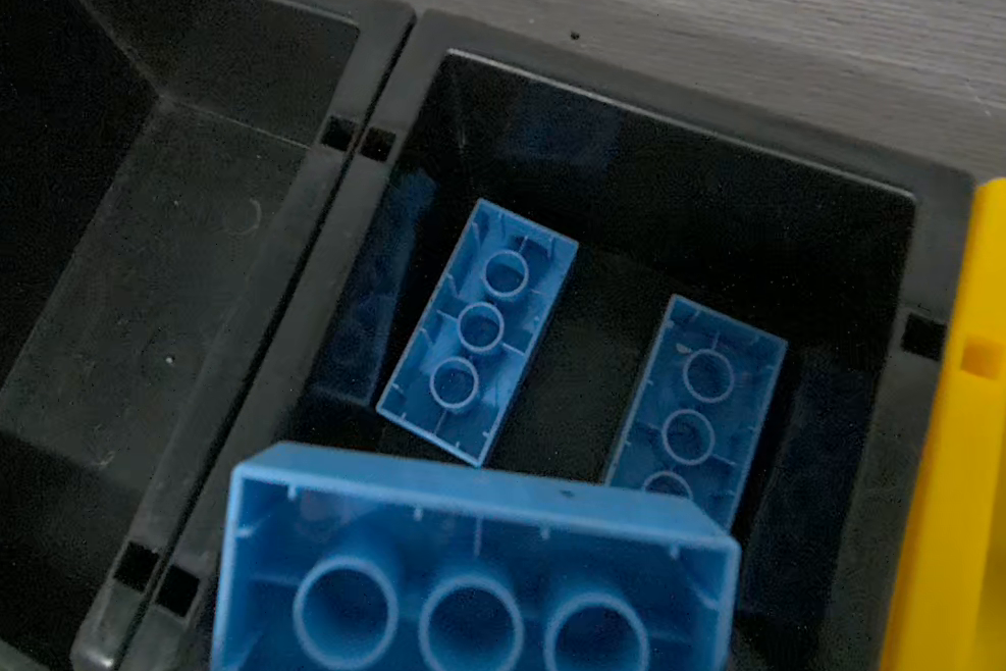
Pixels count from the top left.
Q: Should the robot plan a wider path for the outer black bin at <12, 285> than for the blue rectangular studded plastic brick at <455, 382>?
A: yes
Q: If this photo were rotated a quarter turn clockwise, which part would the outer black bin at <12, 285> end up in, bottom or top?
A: top
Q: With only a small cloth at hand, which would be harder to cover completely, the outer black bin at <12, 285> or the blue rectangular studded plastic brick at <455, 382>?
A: the outer black bin
